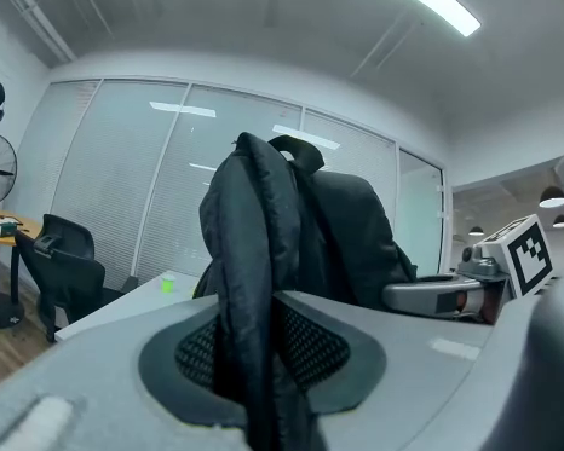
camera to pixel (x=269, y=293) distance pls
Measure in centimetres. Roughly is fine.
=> Approximately 10 centimetres.
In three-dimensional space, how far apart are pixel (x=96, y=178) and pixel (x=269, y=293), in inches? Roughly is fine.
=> roughly 73 inches
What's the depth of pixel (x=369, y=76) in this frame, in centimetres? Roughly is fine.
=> Maybe 172 centimetres.
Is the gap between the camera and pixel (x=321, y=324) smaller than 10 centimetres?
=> yes
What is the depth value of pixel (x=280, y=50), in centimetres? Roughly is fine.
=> That's 145 centimetres.
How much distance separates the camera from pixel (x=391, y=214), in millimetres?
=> 1706 millimetres.
